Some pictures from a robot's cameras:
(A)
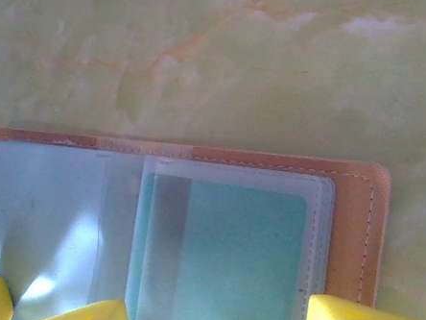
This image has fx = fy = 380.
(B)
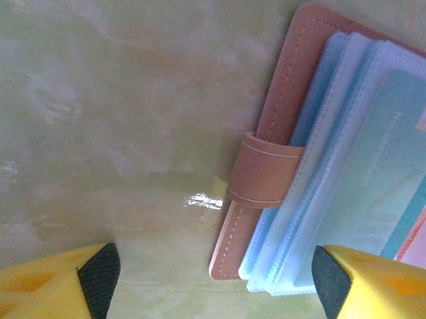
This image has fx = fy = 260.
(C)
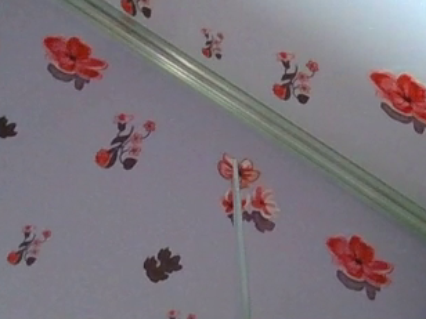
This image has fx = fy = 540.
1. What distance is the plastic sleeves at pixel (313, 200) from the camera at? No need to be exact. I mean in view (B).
The camera is 9 cm from the plastic sleeves at pixel (313, 200).
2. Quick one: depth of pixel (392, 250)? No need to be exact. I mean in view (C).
Pixel (392, 250) sits about 86 cm away.
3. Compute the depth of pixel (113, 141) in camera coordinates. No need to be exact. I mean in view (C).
The depth is 87 cm.
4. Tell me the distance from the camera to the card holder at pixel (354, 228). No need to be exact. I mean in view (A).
About 10 cm.
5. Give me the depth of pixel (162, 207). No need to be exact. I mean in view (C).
Depth: 84 cm.
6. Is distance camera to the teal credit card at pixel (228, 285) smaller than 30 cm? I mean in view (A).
Yes.
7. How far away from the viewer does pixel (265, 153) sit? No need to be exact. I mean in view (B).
Roughly 8 cm.
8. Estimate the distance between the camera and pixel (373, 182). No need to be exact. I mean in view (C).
It's 89 cm away.
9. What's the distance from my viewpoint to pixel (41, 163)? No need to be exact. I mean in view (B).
That's 7 cm.
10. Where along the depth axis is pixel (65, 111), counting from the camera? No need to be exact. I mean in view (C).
About 88 cm.
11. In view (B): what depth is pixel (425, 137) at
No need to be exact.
Its depth is about 9 cm.
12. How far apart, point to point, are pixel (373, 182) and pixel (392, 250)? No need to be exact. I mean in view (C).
They're about 11 cm apart.
